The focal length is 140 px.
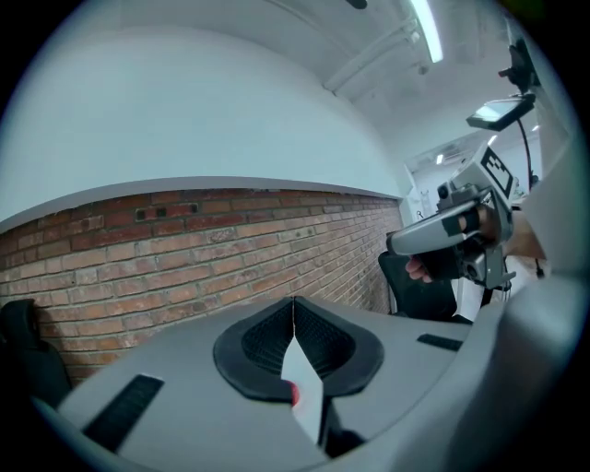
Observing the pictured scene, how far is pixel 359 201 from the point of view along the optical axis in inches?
47.31

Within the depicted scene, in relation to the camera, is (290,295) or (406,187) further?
(406,187)

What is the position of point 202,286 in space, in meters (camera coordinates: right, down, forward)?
(-0.310, 0.181, 0.407)

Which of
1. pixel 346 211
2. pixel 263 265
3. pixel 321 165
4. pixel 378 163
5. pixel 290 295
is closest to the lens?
pixel 263 265

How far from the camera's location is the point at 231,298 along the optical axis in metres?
0.456

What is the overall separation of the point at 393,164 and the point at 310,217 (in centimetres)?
281.9

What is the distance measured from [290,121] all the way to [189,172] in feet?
1.952

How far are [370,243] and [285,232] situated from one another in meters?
0.909

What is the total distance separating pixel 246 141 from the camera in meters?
0.444

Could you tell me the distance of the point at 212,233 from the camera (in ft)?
1.506

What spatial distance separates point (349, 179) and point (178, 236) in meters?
0.979

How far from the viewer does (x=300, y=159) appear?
0.601 meters

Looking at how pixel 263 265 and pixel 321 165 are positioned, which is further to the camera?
pixel 321 165

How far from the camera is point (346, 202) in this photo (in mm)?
1033

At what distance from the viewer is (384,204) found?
67.57 inches

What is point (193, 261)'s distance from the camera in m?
0.404

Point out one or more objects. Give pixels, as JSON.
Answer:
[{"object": "apple", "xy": [297, 395]}]

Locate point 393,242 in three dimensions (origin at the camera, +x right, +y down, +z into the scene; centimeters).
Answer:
(10.0, 1.0, 12.2)
